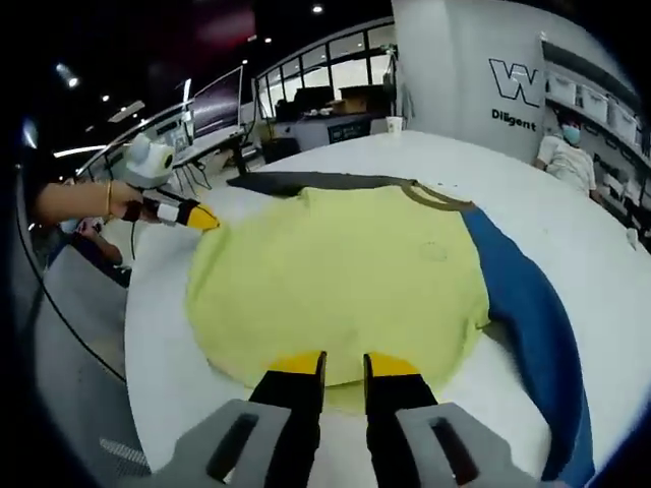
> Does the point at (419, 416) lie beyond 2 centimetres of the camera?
yes
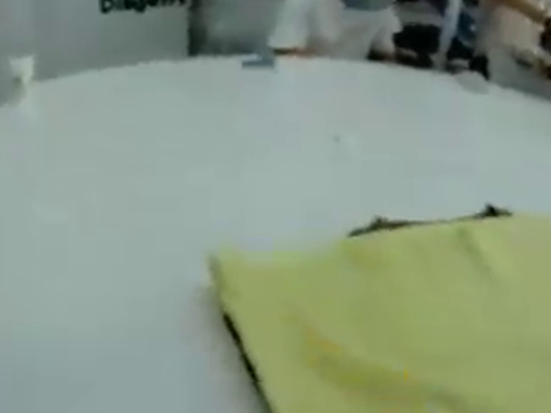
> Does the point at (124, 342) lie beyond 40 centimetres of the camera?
no
